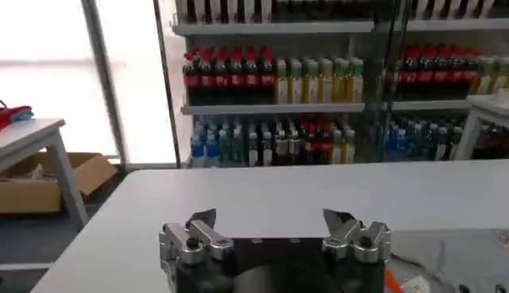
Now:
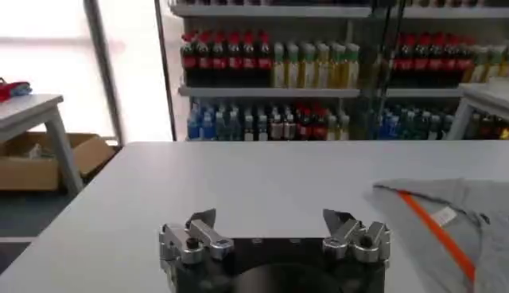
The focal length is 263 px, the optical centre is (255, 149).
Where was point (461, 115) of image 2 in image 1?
[470, 127]
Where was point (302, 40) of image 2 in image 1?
[305, 55]
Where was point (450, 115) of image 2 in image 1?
[458, 126]
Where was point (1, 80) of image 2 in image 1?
[3, 105]
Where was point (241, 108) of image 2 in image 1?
[244, 125]
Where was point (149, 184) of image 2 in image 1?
[153, 218]
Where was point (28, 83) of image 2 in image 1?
[29, 108]
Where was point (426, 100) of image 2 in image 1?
[433, 112]
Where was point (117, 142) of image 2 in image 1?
[119, 161]
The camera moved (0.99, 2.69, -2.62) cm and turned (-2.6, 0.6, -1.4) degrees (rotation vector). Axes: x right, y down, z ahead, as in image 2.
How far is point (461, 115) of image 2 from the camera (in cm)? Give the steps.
In image 1: (470, 127)
Lens distortion: small
With the camera's turn undone = (470, 127) rotated by (2.6, -0.6, 1.4) degrees = (467, 120)
Disparity in x = 467 - 461 = 6 px, too small to triangulate
Depth by eye: about 117.1 cm
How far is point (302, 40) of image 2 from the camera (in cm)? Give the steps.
In image 1: (305, 55)
Lens distortion: small
With the camera's turn undone = (305, 55) rotated by (2.6, -0.6, 1.4) degrees = (305, 43)
Disparity in x = 305 - 302 = 3 px, too small to triangulate
Depth by eye: about 151.2 cm
